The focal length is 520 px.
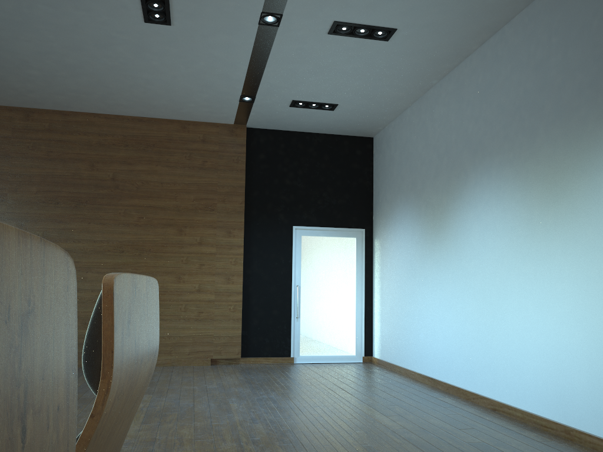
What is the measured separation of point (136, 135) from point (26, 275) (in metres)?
8.07

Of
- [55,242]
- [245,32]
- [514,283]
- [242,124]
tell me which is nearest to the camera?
[514,283]

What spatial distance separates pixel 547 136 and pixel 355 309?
4.62 m

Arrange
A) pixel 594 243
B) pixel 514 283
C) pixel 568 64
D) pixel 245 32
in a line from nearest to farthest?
1. pixel 594 243
2. pixel 568 64
3. pixel 514 283
4. pixel 245 32

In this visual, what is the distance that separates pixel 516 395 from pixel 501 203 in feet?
5.85

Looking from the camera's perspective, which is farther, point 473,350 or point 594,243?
point 473,350

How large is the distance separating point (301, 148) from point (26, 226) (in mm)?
4244

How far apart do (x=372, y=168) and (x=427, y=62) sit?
114 inches

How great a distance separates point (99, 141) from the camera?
771 cm

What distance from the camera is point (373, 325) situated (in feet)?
27.7

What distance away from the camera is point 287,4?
4.75 meters

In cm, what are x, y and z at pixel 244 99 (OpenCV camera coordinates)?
(-78, -206, 713)

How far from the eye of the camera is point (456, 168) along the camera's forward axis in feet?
19.4

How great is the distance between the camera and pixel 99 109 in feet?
24.8

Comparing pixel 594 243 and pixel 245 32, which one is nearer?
pixel 594 243

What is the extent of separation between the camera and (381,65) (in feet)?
19.6

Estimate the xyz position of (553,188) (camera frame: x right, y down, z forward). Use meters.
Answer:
(2.08, -0.51, 4.30)

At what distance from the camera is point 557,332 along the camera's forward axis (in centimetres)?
420

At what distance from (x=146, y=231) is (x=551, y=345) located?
5663mm

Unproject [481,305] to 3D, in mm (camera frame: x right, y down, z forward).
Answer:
(1833, 567, 5316)

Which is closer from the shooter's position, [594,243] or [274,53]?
[594,243]

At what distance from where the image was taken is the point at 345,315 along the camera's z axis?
8.40 meters

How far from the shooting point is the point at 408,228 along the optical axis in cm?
717
